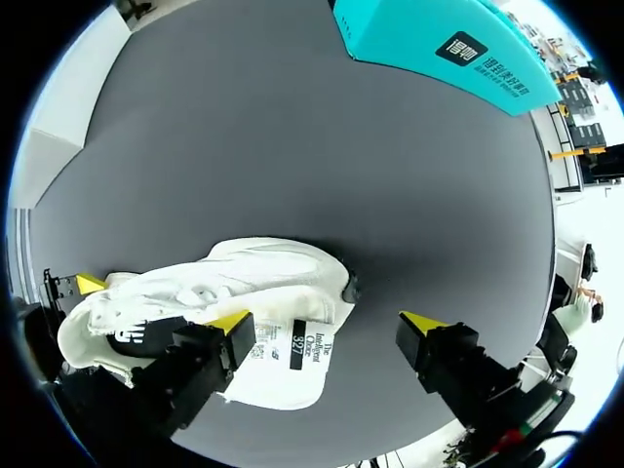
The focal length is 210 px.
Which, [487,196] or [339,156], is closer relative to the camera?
[339,156]

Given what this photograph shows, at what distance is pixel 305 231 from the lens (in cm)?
18.0

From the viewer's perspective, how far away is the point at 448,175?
0.675ft

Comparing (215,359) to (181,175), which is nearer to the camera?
(215,359)

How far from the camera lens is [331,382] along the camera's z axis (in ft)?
0.648

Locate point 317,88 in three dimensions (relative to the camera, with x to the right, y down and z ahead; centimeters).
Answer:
(-1.0, -15.7, 17.0)

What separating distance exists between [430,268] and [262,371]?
0.638ft

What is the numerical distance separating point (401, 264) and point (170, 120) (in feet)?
0.964

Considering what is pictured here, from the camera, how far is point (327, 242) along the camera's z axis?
18.4 cm

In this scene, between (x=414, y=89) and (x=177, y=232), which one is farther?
(x=414, y=89)

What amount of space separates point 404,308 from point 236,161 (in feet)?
0.742

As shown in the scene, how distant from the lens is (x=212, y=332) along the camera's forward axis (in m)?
0.066

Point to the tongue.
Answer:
(300,349)

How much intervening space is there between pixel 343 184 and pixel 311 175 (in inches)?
1.21

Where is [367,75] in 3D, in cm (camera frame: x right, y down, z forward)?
(4.7, -19.1, 17.8)

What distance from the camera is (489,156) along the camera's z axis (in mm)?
222

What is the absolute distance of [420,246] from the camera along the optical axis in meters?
0.203

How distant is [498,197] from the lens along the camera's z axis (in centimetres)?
23.0
